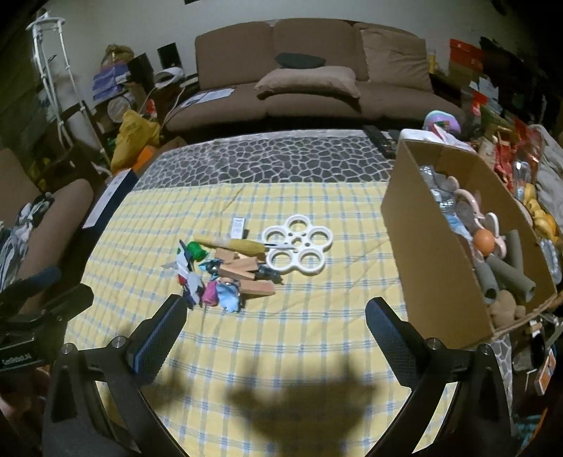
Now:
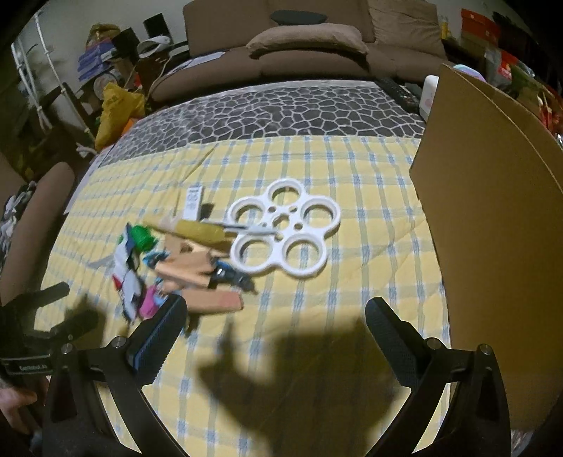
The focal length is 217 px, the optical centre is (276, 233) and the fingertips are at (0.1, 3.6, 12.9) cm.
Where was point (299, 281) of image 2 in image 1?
[308, 276]
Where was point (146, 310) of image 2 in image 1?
[209, 297]
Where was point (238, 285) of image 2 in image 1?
[272, 279]
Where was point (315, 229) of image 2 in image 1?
[317, 246]
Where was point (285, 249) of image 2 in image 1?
[300, 258]
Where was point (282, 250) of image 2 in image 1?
[298, 258]
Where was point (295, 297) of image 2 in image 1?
[306, 285]
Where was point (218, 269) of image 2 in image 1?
[259, 269]
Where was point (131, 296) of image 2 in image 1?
[195, 288]
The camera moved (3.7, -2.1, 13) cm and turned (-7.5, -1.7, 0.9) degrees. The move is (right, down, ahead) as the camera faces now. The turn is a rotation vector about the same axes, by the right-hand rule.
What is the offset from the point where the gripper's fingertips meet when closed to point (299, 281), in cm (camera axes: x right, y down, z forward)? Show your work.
In image 1: (308, 276)
Lens distortion: small
Corrected for the turn = (308, 276) rotated by (7.5, 1.7, -0.9) degrees = (314, 247)
Parallax in y = 247 - 281 = -34 px
Pixels from centre = 247 - 233 = 14 px
Depth = (focal length · move down - pixels from centre · move ahead) / parallax = (217 · (-2.1) - 14 · 13) / (-34) = (-455.7 - 182) / (-34) = -637.7 / (-34) = 18.8 cm
Right of the camera = (x - centre x) · depth / focal length = (299 - 276) · 18.8 / 217 = 2.0 cm
Down from the camera = (y - centre y) · depth / focal length = (281 - 233) · 18.8 / 217 = 4.2 cm
From the fingertips = (right, down, depth) - fingertips = (2.0, 4.2, 18.8) - (0.1, 3.6, 12.9) = (1.9, 0.6, 5.9) cm
Between the fingers? no
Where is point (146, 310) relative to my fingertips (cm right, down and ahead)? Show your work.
In image 1: (209, 297)
Lens distortion: too large to triangulate
Estimated depth ≈ 17.1 cm
Right of the camera ≈ -12.3 cm
Down from the camera ≈ 7.3 cm
From the fingertips = (right, down, depth) - fingertips = (-12.3, 7.3, 17.1) - (0.1, 3.6, 12.9) = (-12.4, 3.7, 4.2) cm
Between the fingers? no
